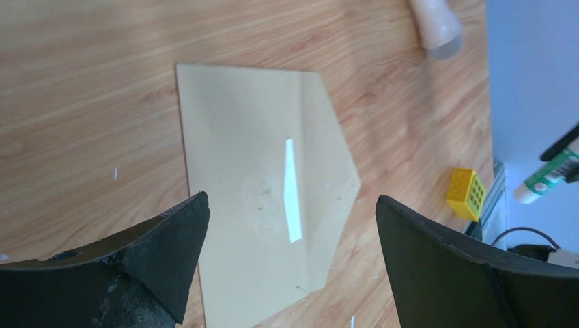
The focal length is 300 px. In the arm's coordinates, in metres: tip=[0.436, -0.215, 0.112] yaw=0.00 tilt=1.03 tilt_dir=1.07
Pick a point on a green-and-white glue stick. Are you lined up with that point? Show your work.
Green-and-white glue stick: pixel (547, 177)
Going straight down, the gripper lands at: (212, 185)
Offset right in the picture ≈ 0.251 m
Offset up in the picture ≈ 0.007 m
Picture right, in the arm's axes = (cos(yaw), sin(yaw)) = (cos(0.00), sin(0.00)) = (1.000, 0.000)
Picture up, in the arm's axes = (-sin(yaw), cos(yaw)) = (0.000, 1.000)
Move = offset right * picture right + offset up * picture up = 0.251 * (1.000, 0.000) + 0.007 * (0.000, 1.000) = (0.251, 0.007) m
Goal = tip + move = (0.436, -0.215) + (0.251, 0.007) = (0.687, -0.208) m
Distance to move = sqrt(0.251^2 + 0.007^2) = 0.251 m
Lined up (within 0.02 m)? 0.251 >= 0.02, so no
